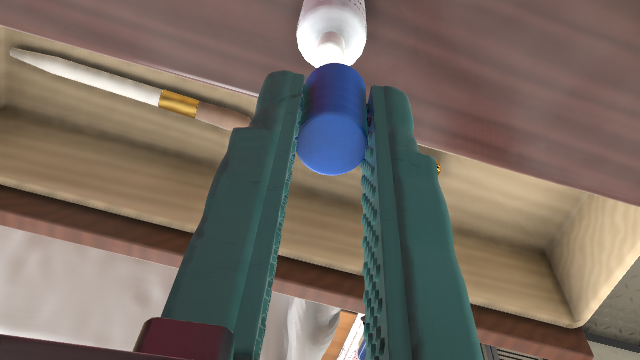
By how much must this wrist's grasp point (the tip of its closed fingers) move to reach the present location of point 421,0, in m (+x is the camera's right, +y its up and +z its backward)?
(0.040, 0.055, -0.077)

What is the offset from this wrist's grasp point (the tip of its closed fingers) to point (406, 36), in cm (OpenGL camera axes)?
(3.5, 4.2, -8.6)

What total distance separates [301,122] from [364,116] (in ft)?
0.058

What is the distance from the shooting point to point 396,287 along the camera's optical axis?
0.304 ft

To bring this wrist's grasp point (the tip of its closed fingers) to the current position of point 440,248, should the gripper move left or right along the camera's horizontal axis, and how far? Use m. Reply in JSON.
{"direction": "right", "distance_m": 0.018}

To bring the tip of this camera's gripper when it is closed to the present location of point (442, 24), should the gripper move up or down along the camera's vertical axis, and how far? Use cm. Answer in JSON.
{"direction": "up", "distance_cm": 4.6}

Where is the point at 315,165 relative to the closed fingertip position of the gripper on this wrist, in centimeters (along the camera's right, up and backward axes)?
(-0.5, -1.8, 1.7)

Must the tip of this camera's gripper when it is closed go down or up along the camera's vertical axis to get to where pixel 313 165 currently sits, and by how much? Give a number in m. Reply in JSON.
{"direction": "down", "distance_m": 0.018}

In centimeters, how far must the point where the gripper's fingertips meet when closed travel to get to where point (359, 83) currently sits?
1.0

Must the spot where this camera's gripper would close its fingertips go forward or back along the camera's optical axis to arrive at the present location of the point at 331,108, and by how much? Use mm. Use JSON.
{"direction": "back", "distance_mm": 24}

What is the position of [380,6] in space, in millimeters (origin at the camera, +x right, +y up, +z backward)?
(26, 76, -246)

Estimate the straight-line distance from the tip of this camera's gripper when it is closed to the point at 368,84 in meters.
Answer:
0.103

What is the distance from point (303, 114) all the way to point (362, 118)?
0.016 metres

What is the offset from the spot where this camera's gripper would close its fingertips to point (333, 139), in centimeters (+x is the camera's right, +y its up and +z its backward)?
(-0.1, -1.2, 2.2)

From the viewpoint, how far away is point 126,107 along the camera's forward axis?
0.415 meters

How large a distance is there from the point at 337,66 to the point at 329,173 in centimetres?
3.6

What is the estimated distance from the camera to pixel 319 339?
1204 millimetres

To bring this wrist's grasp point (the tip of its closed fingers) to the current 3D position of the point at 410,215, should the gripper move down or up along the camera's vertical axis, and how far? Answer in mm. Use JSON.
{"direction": "down", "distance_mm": 29}

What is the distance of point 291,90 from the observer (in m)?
0.151

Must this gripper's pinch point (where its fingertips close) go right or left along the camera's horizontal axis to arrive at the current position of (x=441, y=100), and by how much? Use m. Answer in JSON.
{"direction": "right", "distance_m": 0.054}
